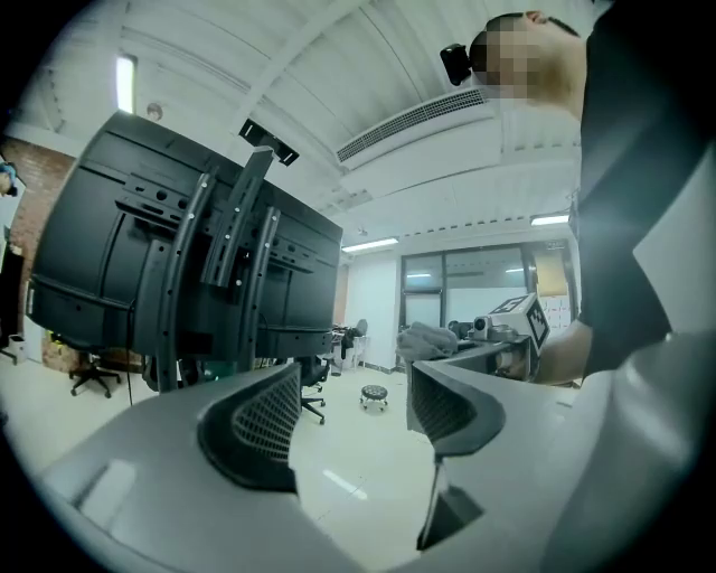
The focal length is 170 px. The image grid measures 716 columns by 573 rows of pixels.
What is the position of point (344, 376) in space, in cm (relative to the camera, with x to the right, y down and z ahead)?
(-24.7, 179.8, 299.8)

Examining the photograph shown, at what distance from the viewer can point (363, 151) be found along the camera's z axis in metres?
1.322

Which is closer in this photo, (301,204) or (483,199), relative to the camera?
(301,204)

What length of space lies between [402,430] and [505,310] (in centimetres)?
200.4

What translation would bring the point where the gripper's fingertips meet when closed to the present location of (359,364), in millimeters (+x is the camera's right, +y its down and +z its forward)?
(56, 1848, 3613)

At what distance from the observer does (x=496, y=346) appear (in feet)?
0.505

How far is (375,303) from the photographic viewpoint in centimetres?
392.8

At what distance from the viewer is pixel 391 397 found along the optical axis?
7.352ft

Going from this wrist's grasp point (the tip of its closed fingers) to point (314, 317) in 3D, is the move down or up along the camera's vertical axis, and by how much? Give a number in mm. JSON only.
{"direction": "down", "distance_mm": 108}

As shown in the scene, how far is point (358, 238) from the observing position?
12.472ft

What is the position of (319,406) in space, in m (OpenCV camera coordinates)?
(-0.465, 1.538, 1.801)

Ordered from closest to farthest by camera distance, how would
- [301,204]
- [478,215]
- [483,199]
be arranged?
[301,204]
[483,199]
[478,215]

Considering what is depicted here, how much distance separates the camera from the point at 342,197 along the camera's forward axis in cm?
249.7

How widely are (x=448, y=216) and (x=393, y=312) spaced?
7.314 ft

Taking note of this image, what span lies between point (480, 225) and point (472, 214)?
44.2cm

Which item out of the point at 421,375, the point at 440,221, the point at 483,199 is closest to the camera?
the point at 421,375

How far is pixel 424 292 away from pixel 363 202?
2336mm

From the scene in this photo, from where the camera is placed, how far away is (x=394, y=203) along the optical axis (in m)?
2.541

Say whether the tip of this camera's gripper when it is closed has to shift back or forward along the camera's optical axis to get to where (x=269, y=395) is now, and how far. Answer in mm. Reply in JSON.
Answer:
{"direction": "back", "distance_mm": 51}

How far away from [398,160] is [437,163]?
0.382 m

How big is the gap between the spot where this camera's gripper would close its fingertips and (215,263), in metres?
0.490

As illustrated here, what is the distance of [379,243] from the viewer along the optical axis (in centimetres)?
310.1

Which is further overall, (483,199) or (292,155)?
(483,199)

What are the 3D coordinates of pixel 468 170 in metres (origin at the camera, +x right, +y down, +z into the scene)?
(1.136, -1.149, 1.358)

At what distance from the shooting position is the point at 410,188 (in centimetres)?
209.8

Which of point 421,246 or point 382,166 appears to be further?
point 421,246

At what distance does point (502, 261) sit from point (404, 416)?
3347mm
